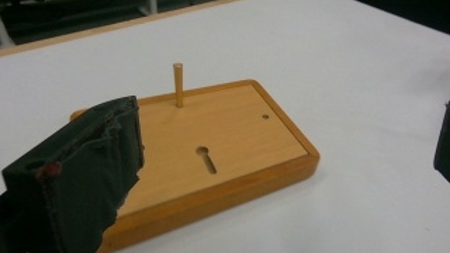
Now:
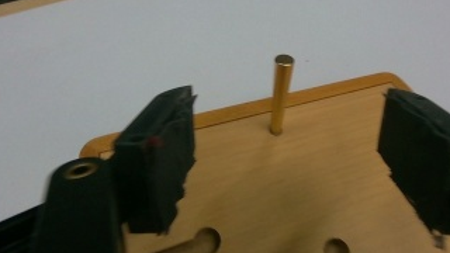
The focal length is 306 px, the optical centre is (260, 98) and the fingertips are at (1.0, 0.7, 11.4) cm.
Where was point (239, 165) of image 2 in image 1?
[157, 120]
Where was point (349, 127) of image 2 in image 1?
[224, 103]
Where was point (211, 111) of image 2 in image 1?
[144, 98]
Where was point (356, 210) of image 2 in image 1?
[219, 135]
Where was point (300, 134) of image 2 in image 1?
[194, 107]
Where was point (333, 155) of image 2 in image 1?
[212, 115]
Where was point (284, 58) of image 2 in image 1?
[178, 64]
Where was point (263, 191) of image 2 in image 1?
[169, 130]
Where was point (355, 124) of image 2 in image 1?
[227, 102]
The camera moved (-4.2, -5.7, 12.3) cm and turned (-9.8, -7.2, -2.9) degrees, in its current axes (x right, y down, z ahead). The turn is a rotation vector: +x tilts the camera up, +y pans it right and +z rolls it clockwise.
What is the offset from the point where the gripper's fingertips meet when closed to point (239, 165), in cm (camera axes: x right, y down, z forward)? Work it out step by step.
Match in image 1: (157, 120)
Lens distortion: small
Corrected for the turn = (157, 120) rotated by (9.8, 7.2, 2.9) degrees = (198, 63)
Parallax in y = 63 - 165 = -102 px
Pixels from centre = 63 - 98 = -35 px
Depth = (focal length * move down - pixels from centre * move ahead) / parallax = (306 * (-5.7) - (-35) * 12.3) / (-102) = (-1744.2 - (-430.5)) / (-102) = -1313.7 / (-102) = 12.9 cm
Right of the camera = (x - centre x) * depth / focal length = (239 - 260) * 12.9 / 306 = -0.9 cm
Down from the camera = (y - centre y) * depth / focal length = (165 - 98) * 12.9 / 306 = 2.8 cm
Offset = (right, down, depth) - fingertips = (-0.9, 2.8, 12.9) - (1.0, 0.7, 11.4) = (-1.9, 2.1, 1.5) cm
Between the fingers? no
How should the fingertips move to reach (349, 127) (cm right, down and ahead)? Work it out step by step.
Match in image 1: (224, 103)
Lens distortion: small
Corrected for the turn = (224, 103) rotated by (9.8, 7.2, 2.9) degrees = (264, 50)
Parallax in x = 264 - 349 = -85 px
Pixels from centre = 264 - 260 = 4 px
Depth = (focal length * move right - pixels from centre * move ahead) / parallax = (306 * (-4.2) - 4 * 12.3) / (-85) = (-1285.2 - 49.2) / (-85) = -1334.4 / (-85) = 15.7 cm
Right of the camera = (x - centre x) * depth / focal length = (349 - 260) * 15.7 / 306 = 4.6 cm
Down from the camera = (y - centre y) * depth / focal length = (127 - 98) * 15.7 / 306 = 1.5 cm
Offset = (right, down, depth) - fingertips = (4.6, 1.5, 15.7) - (1.0, 0.7, 11.4) = (3.6, 0.8, 4.3) cm
Between the fingers? no
